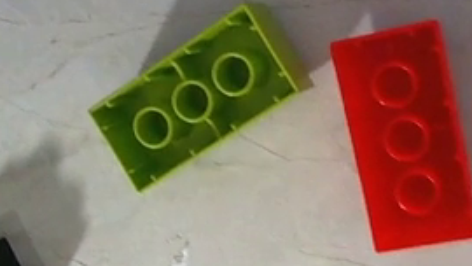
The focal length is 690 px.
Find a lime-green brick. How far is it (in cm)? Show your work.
Location: (242, 67)
Endpoints: (112, 148), (286, 38)
Span in pixels = sqrt((286 - 112)^2 + (148 - 38)^2) = 206 px
Physical span: about 6.6 cm
Distance = focal length * physical span / span in pixels = 690 * 6.6 / 206 = 22.1 cm
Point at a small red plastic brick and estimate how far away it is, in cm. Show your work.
Location: (392, 72)
Endpoints: (384, 32), (431, 244)
Span in pixels = sqrt((431 - 384)^2 + (244 - 32)^2) = 217 px
Physical span: about 6.3 cm
Distance = focal length * physical span / span in pixels = 690 * 6.3 / 217 = 20.0 cm
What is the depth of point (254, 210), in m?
0.235
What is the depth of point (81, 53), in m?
0.241
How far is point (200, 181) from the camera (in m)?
0.238
